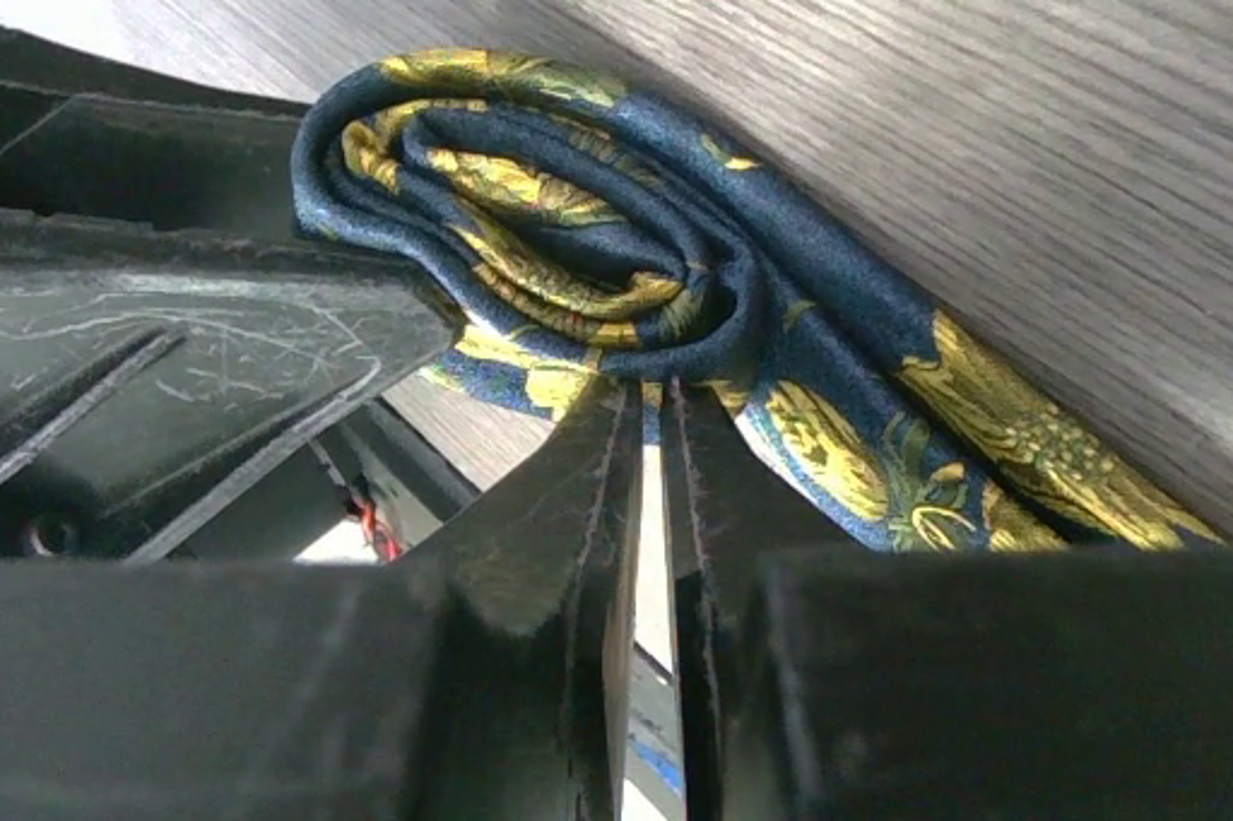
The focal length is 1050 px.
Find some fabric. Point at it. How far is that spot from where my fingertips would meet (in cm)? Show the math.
Where the fingertips would meet: pixel (650, 387), depth ≈ 14.9 cm
Fabric: pixel (636, 261), depth ≈ 13.4 cm
Ahead = object depth - fingertip depth = 13.4 - 14.9 = -1.5 cm
Right of the fingertips ≈ -0.1 cm
Down from the fingertips ≈ -1.8 cm
Distance = √(ahead² + right² + down²) = √((-1.5)² + (-0.1)² + (-1.8)²) = 2.3 cm
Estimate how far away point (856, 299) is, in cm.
12.3
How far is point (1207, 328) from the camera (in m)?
0.097
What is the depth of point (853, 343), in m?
0.126
